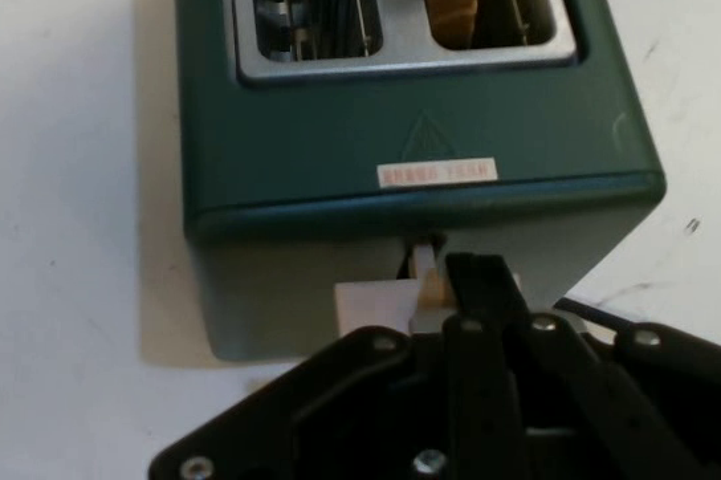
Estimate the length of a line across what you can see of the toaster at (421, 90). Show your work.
Actual span ≈ 12.2 cm
Edges: (180, 102), (631, 81)
Apparent span = √((631 - 180)² + (102 - 81)²) = 451 px
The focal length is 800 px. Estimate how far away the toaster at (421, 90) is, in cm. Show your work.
Distance = focal length · actual span / apparent span = 800 · 12.2 / 451 = 21.6 cm
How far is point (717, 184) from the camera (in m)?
0.382
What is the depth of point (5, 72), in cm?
38.8
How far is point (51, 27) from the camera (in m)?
0.401
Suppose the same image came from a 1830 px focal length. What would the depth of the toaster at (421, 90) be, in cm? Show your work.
Distance = focal length · actual span / apparent span = 1830 · 12.2 / 451 = 49.5 cm
